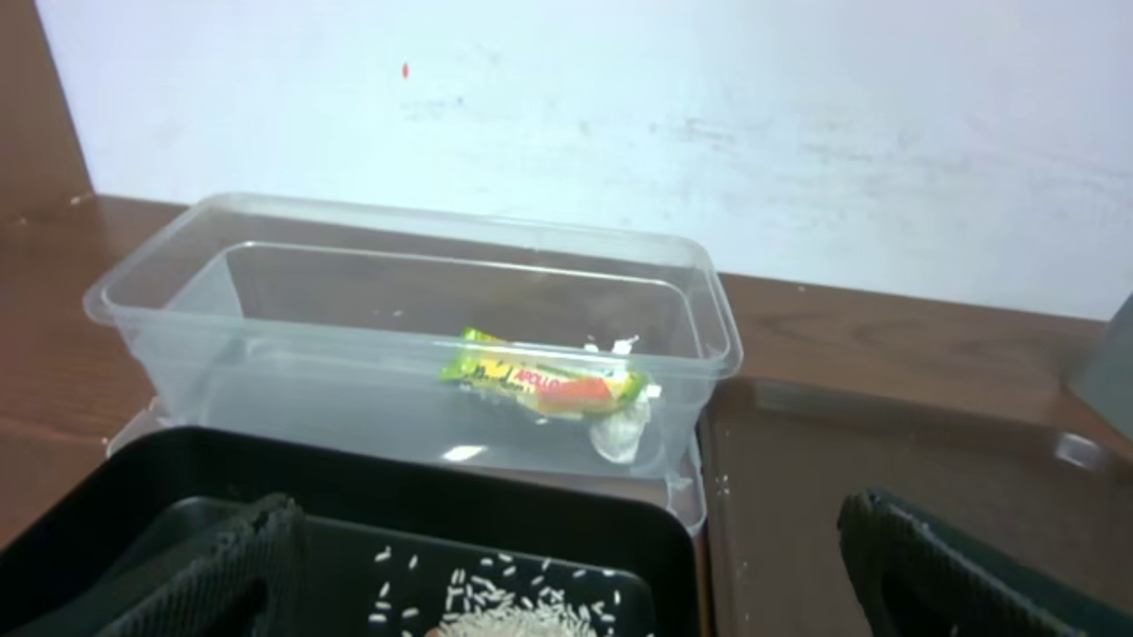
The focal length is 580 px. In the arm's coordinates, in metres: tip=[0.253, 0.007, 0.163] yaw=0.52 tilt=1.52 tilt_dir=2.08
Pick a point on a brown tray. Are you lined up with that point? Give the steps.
Brown tray: pixel (1020, 483)
Spot straight below the gripper: below the picture
Error right in the picture ~ 0.318 m
Error up in the picture ~ 0.207 m
Picture right, in the arm's axes = (cos(yaw), sin(yaw)) = (cos(0.52), sin(0.52)) = (0.868, 0.497)
Picture up, in the arm's axes = (-sin(yaw), cos(yaw)) = (-0.497, 0.868)
Move = error right * picture right + error up * picture up = 0.318 * (0.868, 0.497) + 0.207 * (-0.497, 0.868) = (0.173, 0.338) m
Target = tip + move = (0.253, 0.007) + (0.173, 0.338) = (0.426, 0.345) m
Distance to move = sqrt(0.173**2 + 0.338**2) = 0.380 m
Lined up (within 0.02 m)? 0.380 >= 0.02, so no
